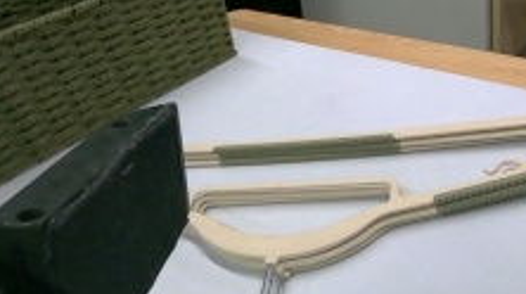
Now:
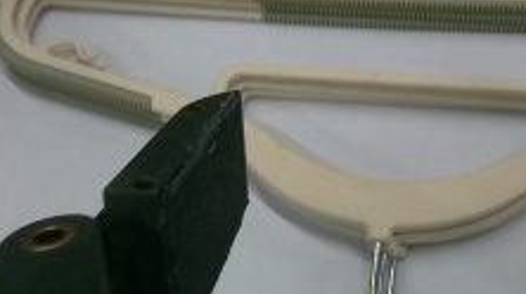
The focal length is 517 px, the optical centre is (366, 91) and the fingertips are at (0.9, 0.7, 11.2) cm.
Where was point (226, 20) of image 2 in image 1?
[198, 167]
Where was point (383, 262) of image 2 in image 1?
[273, 277]
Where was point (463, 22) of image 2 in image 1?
[340, 152]
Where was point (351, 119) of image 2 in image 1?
[266, 210]
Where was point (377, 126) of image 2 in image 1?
[280, 211]
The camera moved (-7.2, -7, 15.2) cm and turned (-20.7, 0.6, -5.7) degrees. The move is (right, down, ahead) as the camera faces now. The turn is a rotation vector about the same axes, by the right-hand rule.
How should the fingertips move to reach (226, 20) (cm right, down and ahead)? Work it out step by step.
Match in image 1: (198, 167)
Lens distortion: small
Without the rotation = (198, 167) rotated by (20.7, -0.6, 5.7) degrees = (191, -40)
Disparity in y = -40 - 20 = -60 px
Pixels from centre = -40 - 91 = -131 px
Depth = (focal length × move down - pixels from centre × move ahead) / disparity = (517 × (-7) - (-131) × 15.2) / (-60) = (-3619 - (-1991.2)) / (-60) = -1627.8 / (-60) = 27.1 cm
Right of the camera = (x - centre x) × depth / focal length = (226 - 366) × 27.1 / 517 = -7.3 cm
Down from the camera = (y - centre y) × depth / focal length = (20 - 91) × 27.1 / 517 = -3.7 cm
From the fingertips = (right, down, depth) - fingertips = (-7.3, -3.7, 27.1) - (0.9, 0.7, 11.2) = (-8.2, -4.4, 15.9) cm
Between the fingers? no
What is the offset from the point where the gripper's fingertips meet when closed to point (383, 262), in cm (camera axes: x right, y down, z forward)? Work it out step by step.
Match in image 1: (273, 277)
Lens distortion: small
Without the rotation = (273, 277) rotated by (20.7, -0.6, 5.7) degrees = (265, 74)
Disparity in y = 74 - 262 = -188 px
Pixels from centre = 74 - 91 = -17 px
Depth = (focal length × move down - pixels from centre × move ahead) / disparity = (517 × (-7) - (-17) × 15.2) / (-188) = (-3619 - (-258.4)) / (-188) = -3360.6 / (-188) = 17.9 cm
Right of the camera = (x - centre x) × depth / focal length = (383 - 366) × 17.9 / 517 = 0.6 cm
Down from the camera = (y - centre y) × depth / focal length = (262 - 91) × 17.9 / 517 = 5.9 cm
From the fingertips = (right, down, depth) - fingertips = (0.6, 5.9, 17.9) - (0.9, 0.7, 11.2) = (-0.3, 5.2, 6.7) cm
Between the fingers? no
